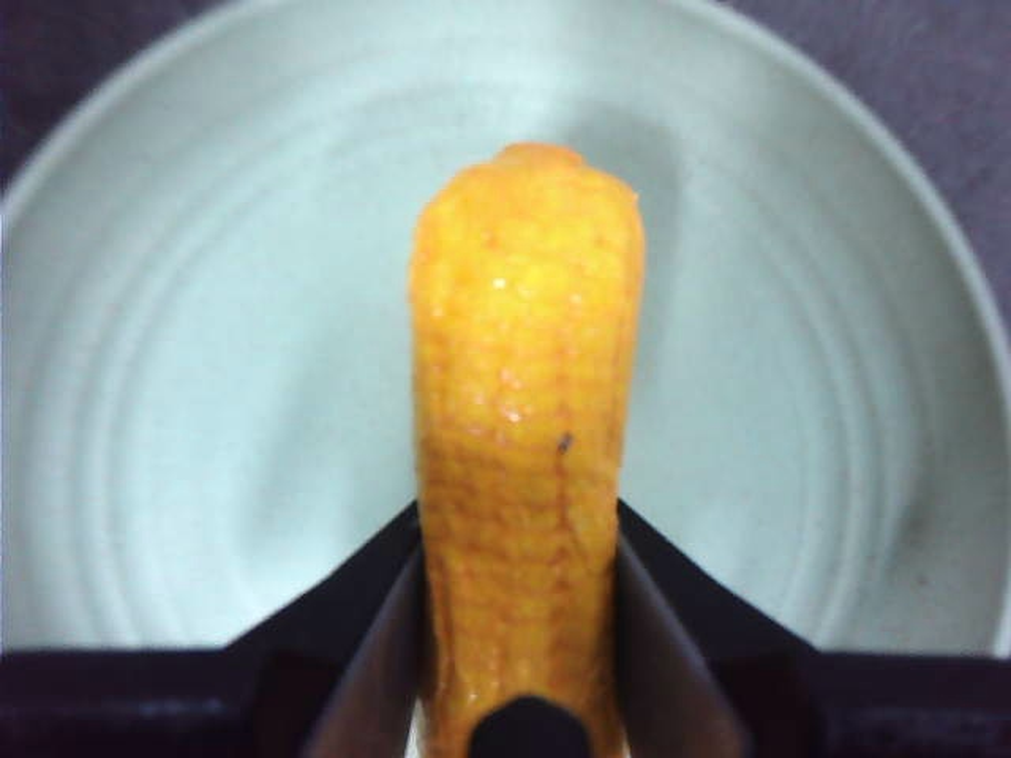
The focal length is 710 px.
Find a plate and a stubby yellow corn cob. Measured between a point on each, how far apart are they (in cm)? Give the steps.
Plate: at (209, 338), depth ≈ 15.1 cm
Stubby yellow corn cob: at (528, 248), depth ≈ 9.3 cm
Gap in the image plane ≈ 6.7 cm
Depth gap = 15.1 - 9.3 = 5.8 cm
Total distance = sqrt(gap in the image plane^2 + depth gap^2) = sqrt(6.7^2 + 5.8^2) = 8.9 cm
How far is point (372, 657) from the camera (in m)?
0.086
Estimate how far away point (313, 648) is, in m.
0.079
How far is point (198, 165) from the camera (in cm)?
14.3
